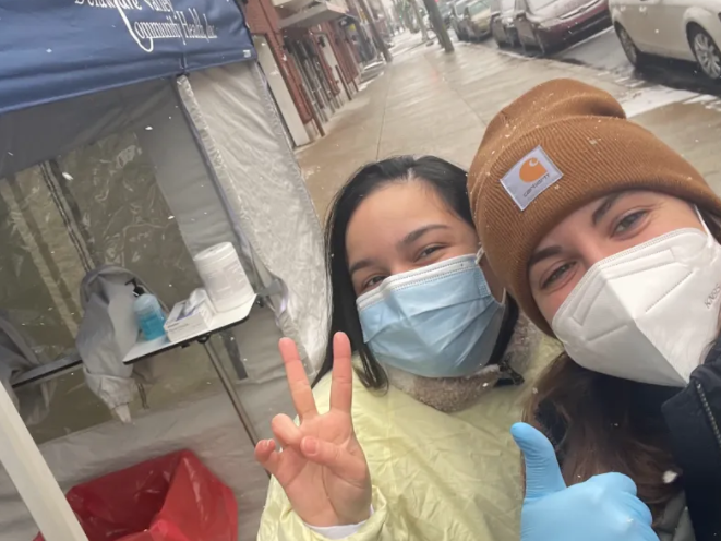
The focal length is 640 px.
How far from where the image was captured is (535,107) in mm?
1194

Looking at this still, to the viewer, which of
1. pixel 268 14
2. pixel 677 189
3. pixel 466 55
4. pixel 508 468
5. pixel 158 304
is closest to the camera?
pixel 677 189

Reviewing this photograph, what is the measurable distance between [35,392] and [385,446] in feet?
6.41

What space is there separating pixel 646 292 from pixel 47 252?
257cm

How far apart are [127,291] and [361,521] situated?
1845 millimetres

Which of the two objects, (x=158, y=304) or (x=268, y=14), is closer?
(x=158, y=304)

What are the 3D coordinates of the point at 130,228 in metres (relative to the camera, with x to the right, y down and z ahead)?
(-1.07, -0.19, 2.85)

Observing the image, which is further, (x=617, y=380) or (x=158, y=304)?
(x=158, y=304)

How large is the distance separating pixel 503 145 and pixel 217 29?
2.33m

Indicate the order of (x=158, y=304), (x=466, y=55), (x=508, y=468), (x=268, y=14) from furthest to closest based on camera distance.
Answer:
(x=268, y=14)
(x=466, y=55)
(x=158, y=304)
(x=508, y=468)

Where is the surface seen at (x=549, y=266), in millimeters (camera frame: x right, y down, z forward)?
(294, -7, 1040)

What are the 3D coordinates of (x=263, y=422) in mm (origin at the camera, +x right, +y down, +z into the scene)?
(-412, 638, 2677)

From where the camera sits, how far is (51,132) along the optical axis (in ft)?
8.41

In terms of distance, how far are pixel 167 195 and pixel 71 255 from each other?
596 millimetres

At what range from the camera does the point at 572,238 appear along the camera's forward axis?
3.33ft

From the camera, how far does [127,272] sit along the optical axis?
2.60 meters

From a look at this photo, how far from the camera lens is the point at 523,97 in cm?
127

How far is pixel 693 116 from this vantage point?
4.00m

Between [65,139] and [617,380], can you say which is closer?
[617,380]

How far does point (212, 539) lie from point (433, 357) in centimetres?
152

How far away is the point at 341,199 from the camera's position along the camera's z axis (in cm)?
133

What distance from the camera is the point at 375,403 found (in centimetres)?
131

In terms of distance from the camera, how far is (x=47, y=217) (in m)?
2.79
